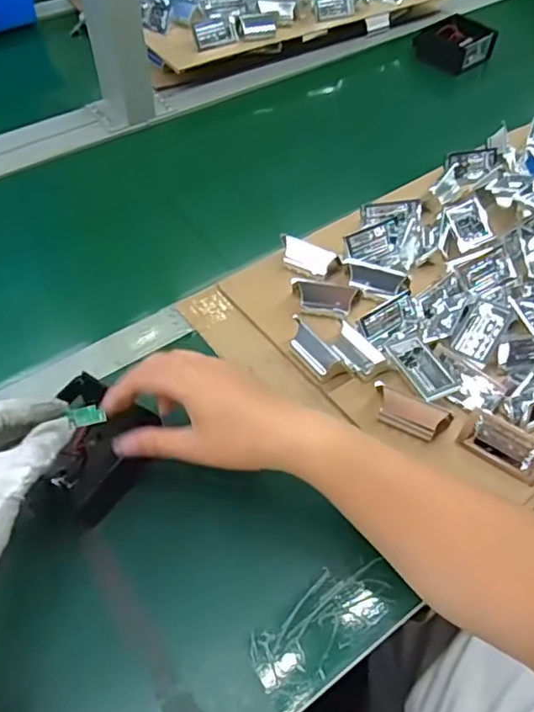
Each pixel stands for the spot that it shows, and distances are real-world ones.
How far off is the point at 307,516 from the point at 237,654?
0.102 metres

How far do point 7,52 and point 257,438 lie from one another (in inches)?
36.25

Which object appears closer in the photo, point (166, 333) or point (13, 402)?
point (13, 402)

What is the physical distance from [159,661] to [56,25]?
1004mm

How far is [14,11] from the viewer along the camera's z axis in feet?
2.951

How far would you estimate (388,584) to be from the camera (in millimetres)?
394

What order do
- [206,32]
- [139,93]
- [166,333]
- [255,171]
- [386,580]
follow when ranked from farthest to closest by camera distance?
[255,171] > [206,32] > [139,93] > [166,333] > [386,580]

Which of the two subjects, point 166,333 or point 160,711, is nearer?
point 160,711

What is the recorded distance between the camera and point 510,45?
121.7cm

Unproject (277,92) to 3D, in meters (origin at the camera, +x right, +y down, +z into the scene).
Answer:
(0.017, -0.415, 0.911)

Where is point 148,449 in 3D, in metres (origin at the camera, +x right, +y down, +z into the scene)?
(-0.080, 0.063, 0.388)

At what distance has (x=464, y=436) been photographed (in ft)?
1.525

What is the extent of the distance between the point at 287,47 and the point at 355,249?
1.594 ft

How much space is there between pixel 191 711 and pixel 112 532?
0.130m

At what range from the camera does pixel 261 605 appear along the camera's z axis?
0.390 m

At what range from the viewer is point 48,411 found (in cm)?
37.9

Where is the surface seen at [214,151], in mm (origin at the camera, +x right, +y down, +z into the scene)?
(-87, -334, 948)

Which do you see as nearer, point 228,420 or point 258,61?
point 228,420

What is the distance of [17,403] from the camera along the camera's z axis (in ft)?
1.217

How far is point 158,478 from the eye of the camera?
0.436m

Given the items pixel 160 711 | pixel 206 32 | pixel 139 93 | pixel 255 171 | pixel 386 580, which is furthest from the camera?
pixel 255 171

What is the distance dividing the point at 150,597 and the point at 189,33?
727 millimetres

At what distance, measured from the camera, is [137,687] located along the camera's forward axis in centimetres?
36.5
